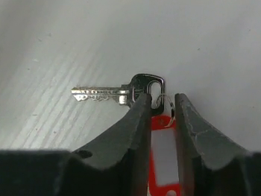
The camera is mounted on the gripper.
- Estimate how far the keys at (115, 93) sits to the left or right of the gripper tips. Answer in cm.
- Left by 2.7 cm
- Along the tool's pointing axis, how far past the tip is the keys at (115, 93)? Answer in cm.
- About 1.0 cm
